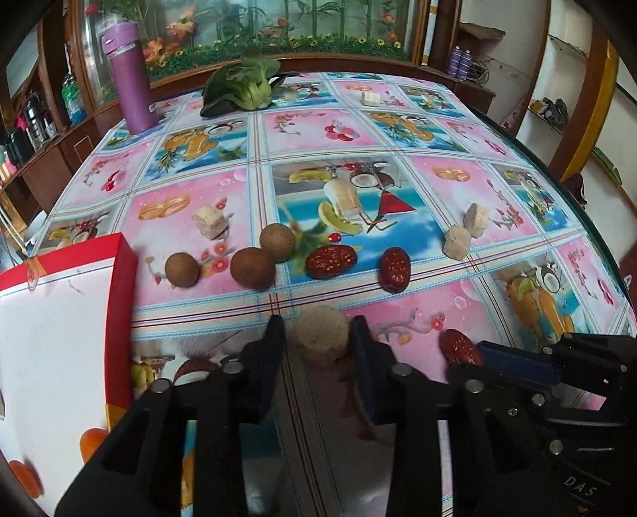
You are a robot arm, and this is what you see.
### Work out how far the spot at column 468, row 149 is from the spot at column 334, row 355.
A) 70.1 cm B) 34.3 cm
B

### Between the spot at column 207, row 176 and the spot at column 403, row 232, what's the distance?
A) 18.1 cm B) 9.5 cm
A

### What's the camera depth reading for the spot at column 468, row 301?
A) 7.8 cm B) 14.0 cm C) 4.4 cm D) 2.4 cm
B

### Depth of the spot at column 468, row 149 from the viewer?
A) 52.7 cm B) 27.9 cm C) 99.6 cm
B

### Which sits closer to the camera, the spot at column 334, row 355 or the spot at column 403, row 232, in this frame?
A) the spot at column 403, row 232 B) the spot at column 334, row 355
B

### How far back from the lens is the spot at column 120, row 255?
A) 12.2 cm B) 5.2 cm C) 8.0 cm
A

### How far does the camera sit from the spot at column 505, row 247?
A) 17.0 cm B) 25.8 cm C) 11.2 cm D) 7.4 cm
A

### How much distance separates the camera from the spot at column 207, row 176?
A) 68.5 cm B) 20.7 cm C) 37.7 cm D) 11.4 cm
B

